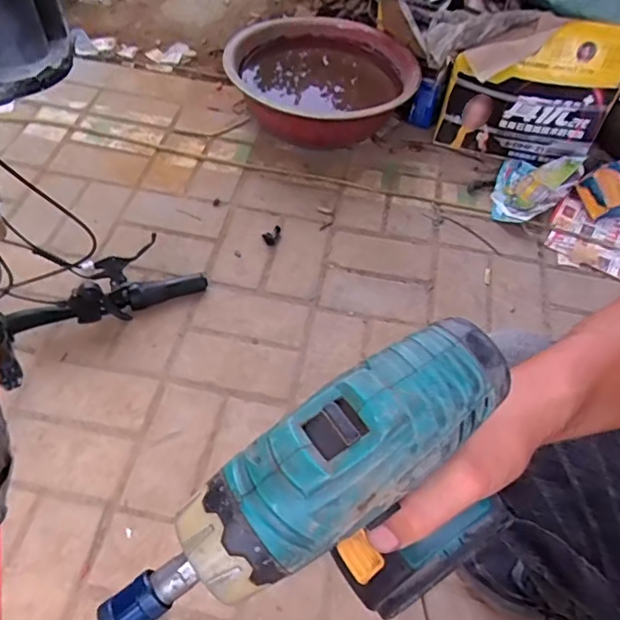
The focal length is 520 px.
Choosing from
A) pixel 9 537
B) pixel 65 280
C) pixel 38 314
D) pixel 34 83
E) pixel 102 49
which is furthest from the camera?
pixel 102 49

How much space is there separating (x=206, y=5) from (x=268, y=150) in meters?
0.65

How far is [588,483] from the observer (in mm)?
365

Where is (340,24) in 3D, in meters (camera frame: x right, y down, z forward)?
(0.065, -0.623, 1.184)

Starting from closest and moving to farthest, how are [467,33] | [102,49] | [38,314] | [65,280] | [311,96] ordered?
[38,314]
[65,280]
[467,33]
[102,49]
[311,96]

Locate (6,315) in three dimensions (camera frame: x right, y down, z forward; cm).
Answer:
(-45.0, 0.9, 76.6)

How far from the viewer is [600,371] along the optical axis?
0.30m

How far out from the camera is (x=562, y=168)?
3.618ft

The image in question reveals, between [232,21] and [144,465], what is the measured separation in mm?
1204

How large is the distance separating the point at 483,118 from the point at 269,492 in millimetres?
1084

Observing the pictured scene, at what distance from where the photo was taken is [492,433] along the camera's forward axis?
0.799 feet

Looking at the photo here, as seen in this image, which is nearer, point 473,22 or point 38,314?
point 38,314

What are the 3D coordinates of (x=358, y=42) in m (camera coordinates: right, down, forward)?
(0.106, -0.590, 1.193)

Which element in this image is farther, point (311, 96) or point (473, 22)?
point (311, 96)

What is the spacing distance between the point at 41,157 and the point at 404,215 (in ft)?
2.40

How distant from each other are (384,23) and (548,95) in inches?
14.88

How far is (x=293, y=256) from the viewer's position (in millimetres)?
960

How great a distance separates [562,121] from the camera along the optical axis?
1077 millimetres

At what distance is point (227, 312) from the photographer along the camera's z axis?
0.89 meters

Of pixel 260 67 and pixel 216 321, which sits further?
pixel 260 67

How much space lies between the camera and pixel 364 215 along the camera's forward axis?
1028 millimetres

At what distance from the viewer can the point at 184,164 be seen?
1090mm

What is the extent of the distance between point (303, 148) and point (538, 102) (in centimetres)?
46.7
